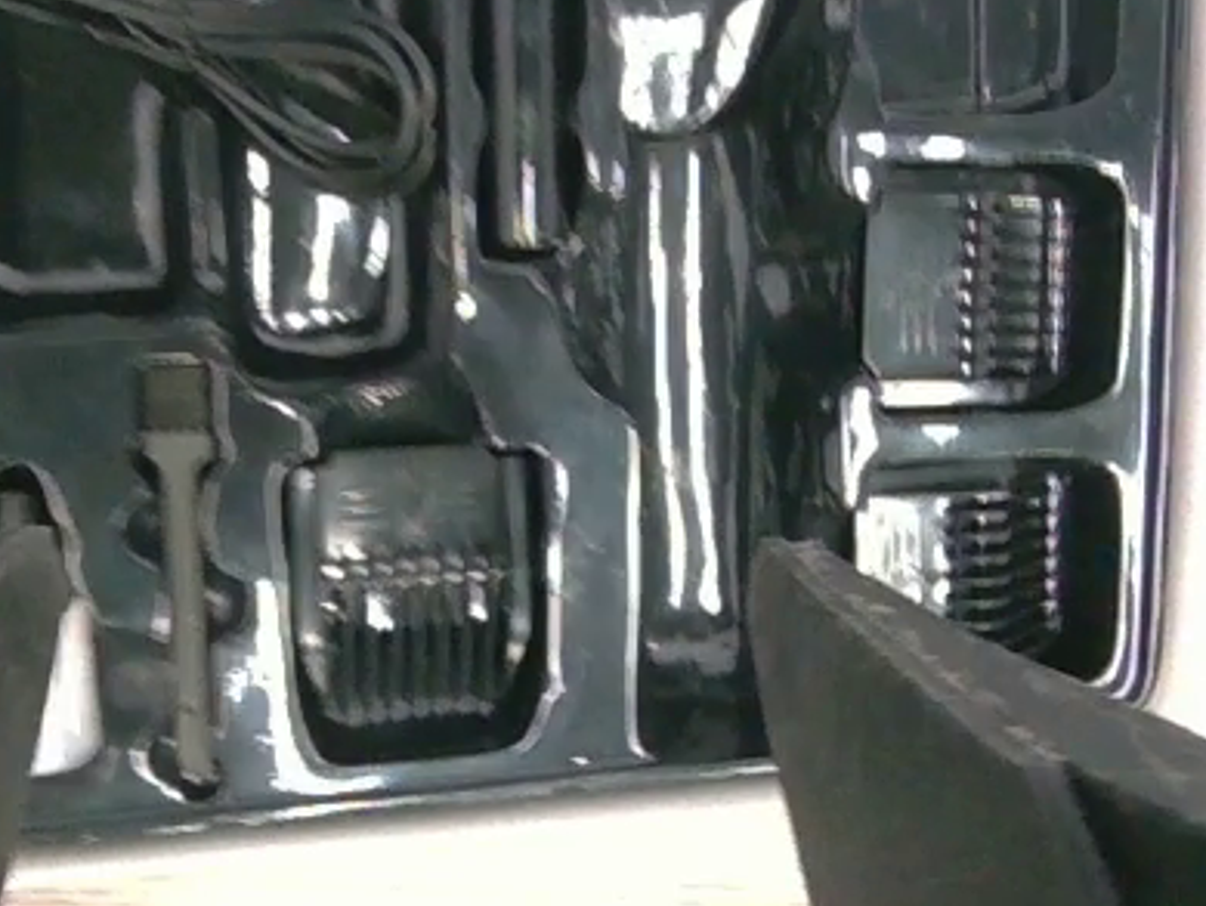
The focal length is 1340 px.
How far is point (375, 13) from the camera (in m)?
0.247
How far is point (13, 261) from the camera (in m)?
0.275
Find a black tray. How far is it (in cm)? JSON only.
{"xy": [650, 350], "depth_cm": 27.5}
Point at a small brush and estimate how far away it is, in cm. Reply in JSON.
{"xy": [177, 381], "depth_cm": 24.5}
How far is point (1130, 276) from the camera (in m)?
0.268
